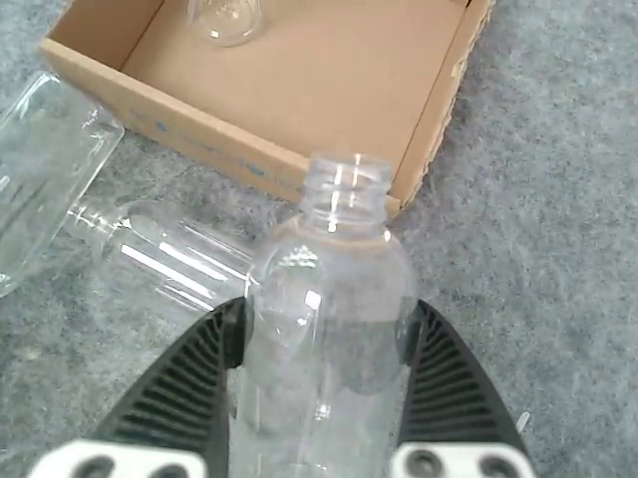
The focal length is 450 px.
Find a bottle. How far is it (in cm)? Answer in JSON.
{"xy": [331, 296], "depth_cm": 12.5}
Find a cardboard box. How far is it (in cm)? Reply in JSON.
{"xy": [342, 75], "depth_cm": 25.5}
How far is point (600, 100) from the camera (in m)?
0.29
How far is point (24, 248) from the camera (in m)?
0.21
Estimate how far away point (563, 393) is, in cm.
22.9
